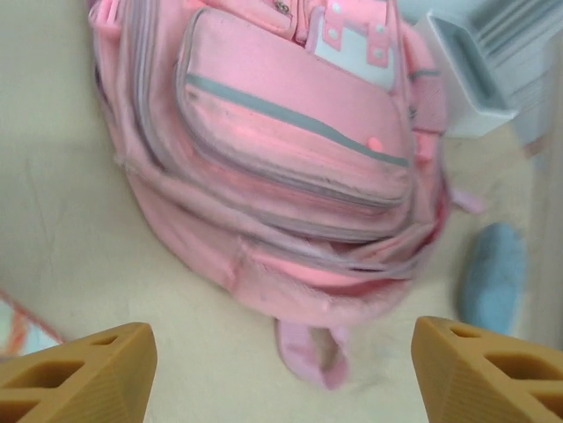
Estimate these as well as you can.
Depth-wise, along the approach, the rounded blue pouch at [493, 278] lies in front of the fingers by 23 centimeters.
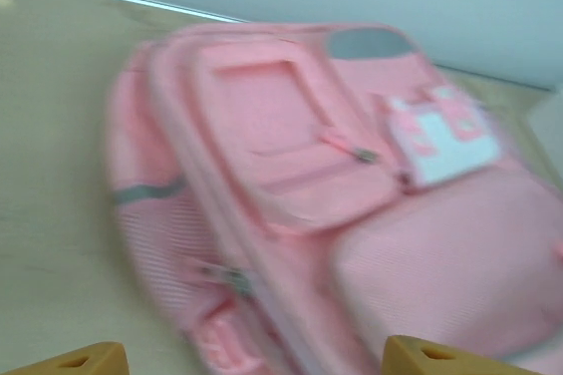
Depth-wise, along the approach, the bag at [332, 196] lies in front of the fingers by 16 centimeters.
